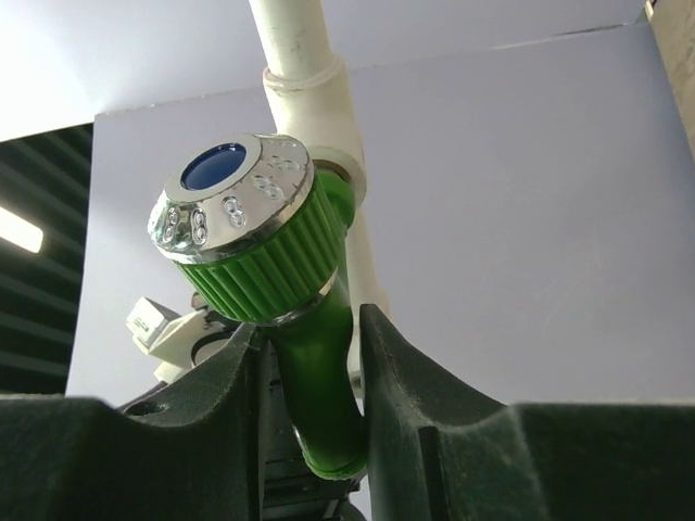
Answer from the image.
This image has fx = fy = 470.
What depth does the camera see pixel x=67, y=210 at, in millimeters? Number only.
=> 2720
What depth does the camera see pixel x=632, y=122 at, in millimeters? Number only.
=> 658
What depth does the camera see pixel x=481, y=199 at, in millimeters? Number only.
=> 659
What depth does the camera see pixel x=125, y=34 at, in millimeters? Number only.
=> 645
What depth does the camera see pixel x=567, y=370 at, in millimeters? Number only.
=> 571
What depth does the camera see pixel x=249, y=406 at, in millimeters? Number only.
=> 78
